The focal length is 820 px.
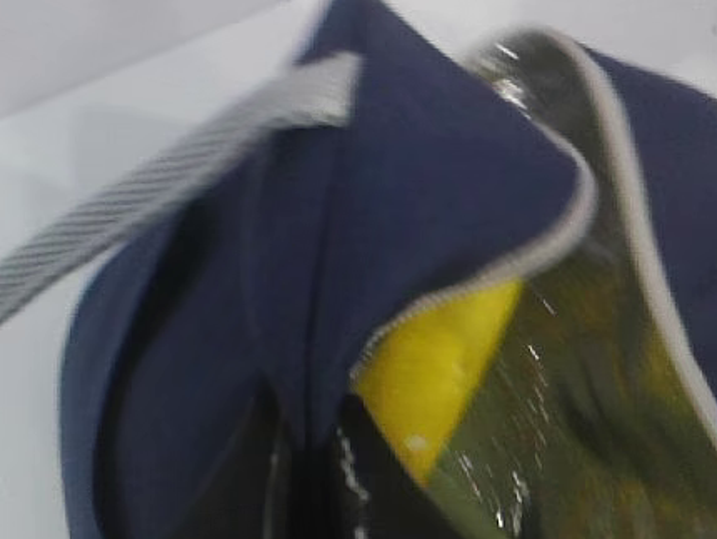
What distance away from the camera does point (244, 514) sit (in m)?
0.084

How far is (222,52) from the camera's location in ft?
1.537

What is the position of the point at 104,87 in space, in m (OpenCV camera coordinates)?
(-0.138, -0.099, 0.433)

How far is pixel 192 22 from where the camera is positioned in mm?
445

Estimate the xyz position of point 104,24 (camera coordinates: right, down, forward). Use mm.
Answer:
(-128, -123, 401)

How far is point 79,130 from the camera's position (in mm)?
417

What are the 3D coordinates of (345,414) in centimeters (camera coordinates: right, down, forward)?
(-0.2, 1.9, 10.6)

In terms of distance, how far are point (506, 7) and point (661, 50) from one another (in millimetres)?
105

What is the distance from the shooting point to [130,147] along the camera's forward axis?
0.419 metres

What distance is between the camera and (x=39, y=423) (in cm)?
33.8

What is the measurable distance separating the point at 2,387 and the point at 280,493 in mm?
292

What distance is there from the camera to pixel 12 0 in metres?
0.351

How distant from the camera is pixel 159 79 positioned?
0.447 metres

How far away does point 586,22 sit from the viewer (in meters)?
0.554
